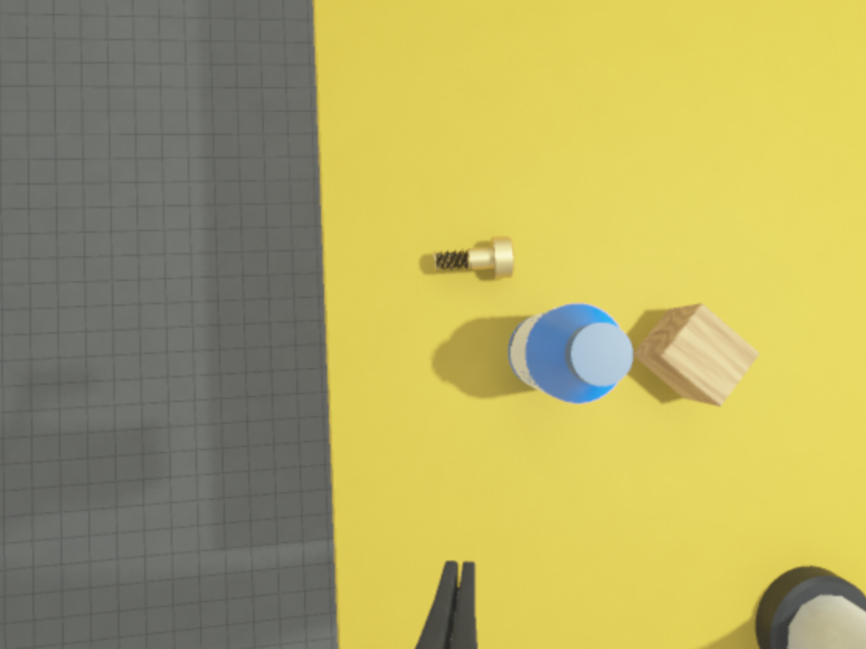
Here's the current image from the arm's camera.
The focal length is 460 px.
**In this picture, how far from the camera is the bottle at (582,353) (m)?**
0.217

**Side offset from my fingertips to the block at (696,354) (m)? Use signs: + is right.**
+0.138

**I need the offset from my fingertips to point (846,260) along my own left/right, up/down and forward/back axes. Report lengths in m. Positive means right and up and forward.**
(+0.291, +0.061, +0.298)

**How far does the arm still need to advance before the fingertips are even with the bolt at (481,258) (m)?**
0.235

